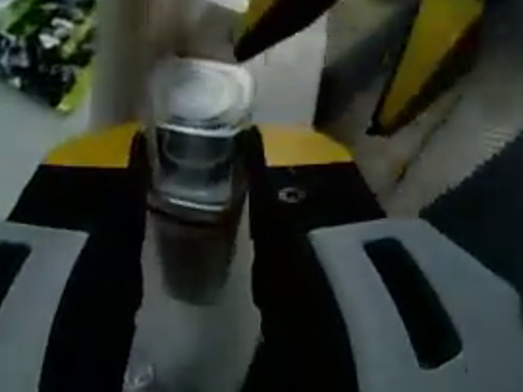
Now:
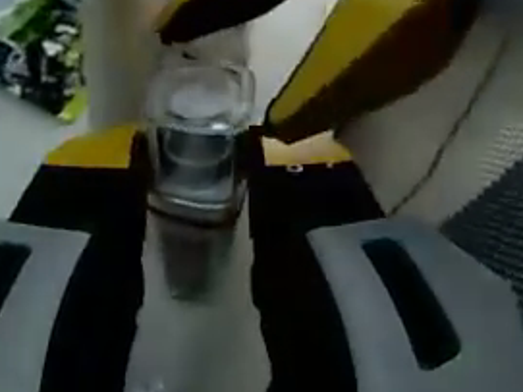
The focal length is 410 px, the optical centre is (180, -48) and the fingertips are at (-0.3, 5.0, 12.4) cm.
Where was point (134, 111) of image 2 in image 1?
[133, 110]
